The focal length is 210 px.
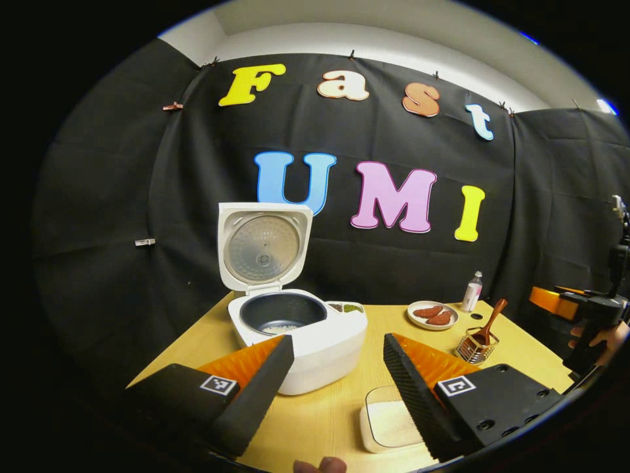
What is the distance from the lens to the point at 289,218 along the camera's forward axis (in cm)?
50.5

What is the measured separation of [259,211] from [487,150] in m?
1.145

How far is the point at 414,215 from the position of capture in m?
0.807

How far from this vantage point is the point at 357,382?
36.4 centimetres

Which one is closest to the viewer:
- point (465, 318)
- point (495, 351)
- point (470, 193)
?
point (495, 351)

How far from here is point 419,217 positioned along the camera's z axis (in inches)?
31.77

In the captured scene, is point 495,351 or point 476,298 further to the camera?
point 476,298

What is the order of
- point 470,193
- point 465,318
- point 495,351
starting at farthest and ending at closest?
point 470,193
point 465,318
point 495,351

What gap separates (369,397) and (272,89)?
1.268 metres

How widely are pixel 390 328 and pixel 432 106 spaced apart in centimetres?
112.3

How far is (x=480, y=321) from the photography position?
56.8 centimetres

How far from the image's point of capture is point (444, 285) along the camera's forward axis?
0.848 meters

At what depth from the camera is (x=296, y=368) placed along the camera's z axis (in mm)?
282

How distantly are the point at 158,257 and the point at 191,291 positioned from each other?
24.2 centimetres

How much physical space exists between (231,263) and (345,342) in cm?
33.2

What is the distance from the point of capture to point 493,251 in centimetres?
81.9

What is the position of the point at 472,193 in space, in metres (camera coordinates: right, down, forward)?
(0.738, -0.241, 0.775)

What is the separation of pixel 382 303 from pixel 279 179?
74.5 centimetres

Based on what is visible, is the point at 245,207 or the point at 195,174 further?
the point at 195,174

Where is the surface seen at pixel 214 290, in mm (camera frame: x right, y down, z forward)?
(-464, 273, 851)

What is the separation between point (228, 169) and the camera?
783mm

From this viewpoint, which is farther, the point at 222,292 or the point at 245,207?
the point at 222,292

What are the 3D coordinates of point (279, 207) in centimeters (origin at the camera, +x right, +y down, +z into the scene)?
(-8.1, -7.6, 47.3)
